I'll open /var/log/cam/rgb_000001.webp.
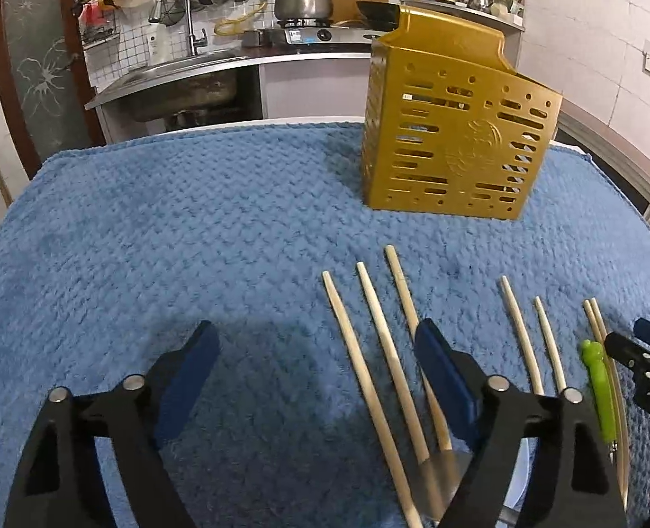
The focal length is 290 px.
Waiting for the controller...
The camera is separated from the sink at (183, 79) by 0.754 m.
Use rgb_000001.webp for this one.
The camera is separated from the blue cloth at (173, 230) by 0.208 m.
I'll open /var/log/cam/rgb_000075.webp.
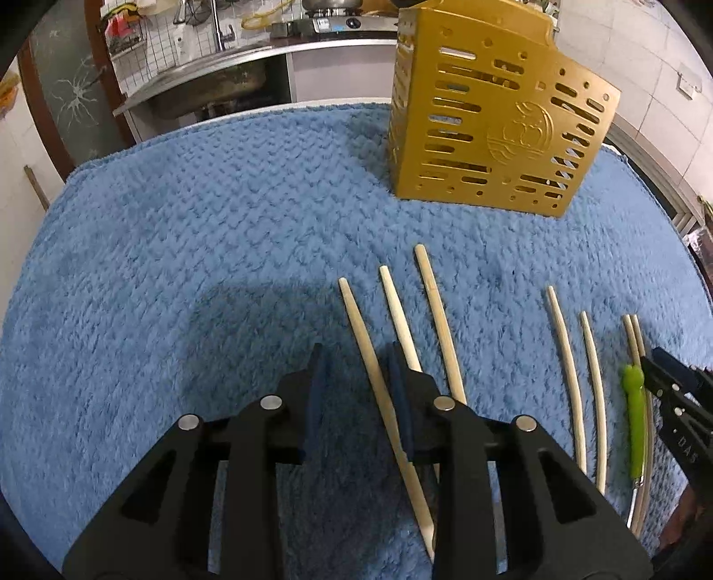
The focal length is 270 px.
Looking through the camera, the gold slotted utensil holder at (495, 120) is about 0.126 m away.
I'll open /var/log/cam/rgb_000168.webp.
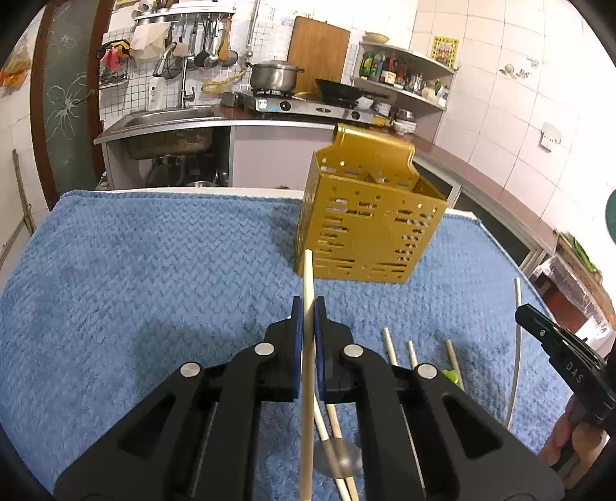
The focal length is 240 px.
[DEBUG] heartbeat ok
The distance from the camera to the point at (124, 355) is 0.154 m.
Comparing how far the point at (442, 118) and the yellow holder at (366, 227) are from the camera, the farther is the point at (442, 118).
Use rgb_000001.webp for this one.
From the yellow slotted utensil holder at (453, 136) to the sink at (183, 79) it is 0.963 m.
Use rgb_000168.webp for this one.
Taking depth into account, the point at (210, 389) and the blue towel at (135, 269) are 0.245 m apart.
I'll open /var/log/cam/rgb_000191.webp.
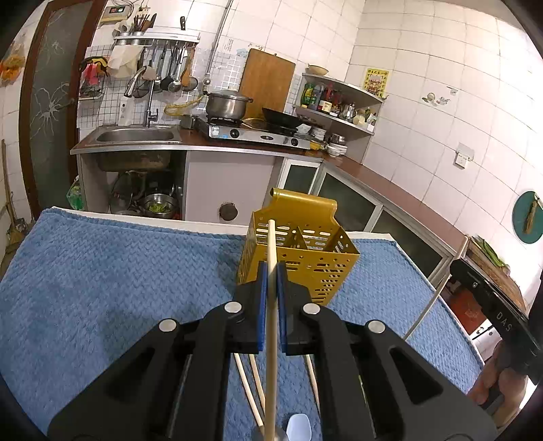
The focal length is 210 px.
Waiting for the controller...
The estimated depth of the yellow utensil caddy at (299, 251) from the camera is 0.249 m.
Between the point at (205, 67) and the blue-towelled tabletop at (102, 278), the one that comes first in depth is the blue-towelled tabletop at (102, 278).
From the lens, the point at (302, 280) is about 0.280 m away.
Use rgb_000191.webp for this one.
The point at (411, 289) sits 0.432 m from the camera.
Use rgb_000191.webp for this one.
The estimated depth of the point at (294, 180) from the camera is 1.391 m.
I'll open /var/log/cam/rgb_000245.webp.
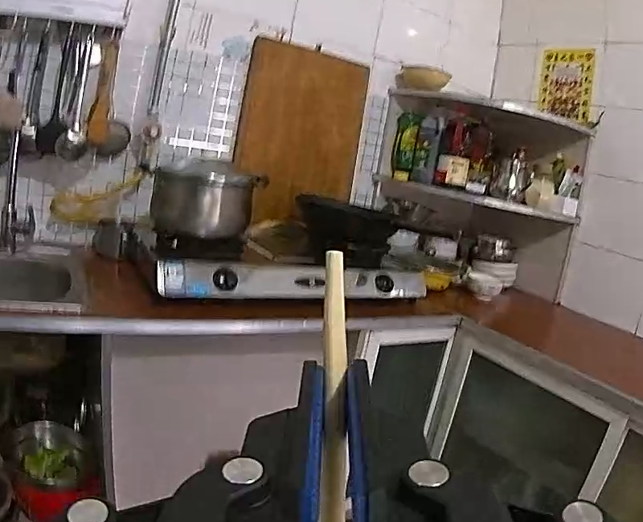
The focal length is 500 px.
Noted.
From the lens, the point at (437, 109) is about 1.656 m away.
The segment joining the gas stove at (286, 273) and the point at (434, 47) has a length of 1.183 m.
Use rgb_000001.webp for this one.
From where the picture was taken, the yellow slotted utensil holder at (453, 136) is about 0.181 m away.
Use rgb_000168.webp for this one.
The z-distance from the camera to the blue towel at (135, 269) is 0.230 m.
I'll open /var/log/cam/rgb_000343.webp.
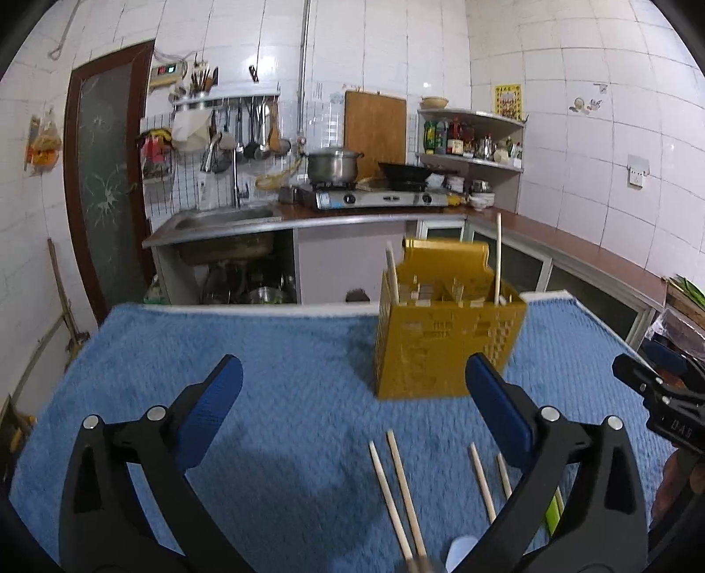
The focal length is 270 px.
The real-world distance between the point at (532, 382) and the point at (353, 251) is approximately 0.998 m.
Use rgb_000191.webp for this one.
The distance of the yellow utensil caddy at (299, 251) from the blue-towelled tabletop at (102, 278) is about 0.308 m.
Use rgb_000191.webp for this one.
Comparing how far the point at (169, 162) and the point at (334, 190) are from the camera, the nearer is the point at (169, 162).
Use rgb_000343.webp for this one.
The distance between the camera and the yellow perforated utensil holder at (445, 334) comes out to 0.249 m.
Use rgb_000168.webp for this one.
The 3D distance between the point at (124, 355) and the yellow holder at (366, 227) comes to 0.275 m.
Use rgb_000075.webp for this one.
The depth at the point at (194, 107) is 0.701 m.
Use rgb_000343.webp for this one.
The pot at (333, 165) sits 1.159 m from the camera.
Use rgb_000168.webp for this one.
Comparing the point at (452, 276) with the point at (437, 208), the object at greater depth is the point at (452, 276).
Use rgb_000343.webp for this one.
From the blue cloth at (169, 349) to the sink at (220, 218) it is 0.905 m.
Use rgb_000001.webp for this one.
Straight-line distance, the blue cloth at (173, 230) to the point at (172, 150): 0.160 m.
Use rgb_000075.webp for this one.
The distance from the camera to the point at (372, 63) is 0.790 m.
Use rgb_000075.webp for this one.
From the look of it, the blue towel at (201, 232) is 0.166 m from the camera.
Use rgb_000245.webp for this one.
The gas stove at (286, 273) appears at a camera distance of 1.098 m.
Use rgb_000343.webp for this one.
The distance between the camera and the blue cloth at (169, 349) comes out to 0.328 m.
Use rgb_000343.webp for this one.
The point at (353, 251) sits 1.226 m from the camera.
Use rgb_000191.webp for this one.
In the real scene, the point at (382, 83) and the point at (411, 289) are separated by 1.799 m, point to point.
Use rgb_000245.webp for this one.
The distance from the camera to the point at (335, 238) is 1.316 m.
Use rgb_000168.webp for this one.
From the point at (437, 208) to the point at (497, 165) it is 1.501 m.
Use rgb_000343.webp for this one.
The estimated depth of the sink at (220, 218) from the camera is 1.088 m.
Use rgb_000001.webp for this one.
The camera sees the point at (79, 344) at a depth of 0.136 m.
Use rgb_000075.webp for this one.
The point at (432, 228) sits 0.169 m from the camera.
